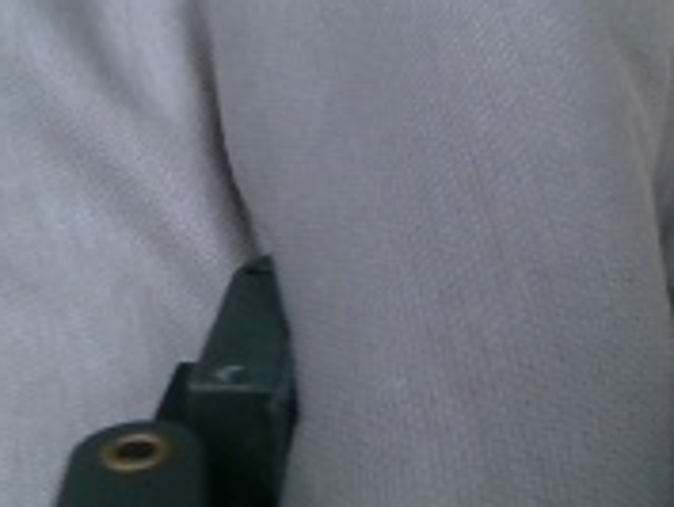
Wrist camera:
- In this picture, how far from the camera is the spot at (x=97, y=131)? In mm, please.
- Close to 117 mm.
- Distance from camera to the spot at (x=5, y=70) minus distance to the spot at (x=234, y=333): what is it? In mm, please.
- The gap is 41 mm.
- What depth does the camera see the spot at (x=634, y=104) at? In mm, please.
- 83 mm.
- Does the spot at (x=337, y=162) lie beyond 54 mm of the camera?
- Yes.
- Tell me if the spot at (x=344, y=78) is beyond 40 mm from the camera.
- Yes.
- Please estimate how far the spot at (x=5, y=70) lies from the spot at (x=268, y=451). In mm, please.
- It comes to 79 mm.
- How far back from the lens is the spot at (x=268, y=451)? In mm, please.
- Somewhere near 73 mm.
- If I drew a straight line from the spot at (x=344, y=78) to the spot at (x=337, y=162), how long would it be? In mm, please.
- Estimated: 9 mm.
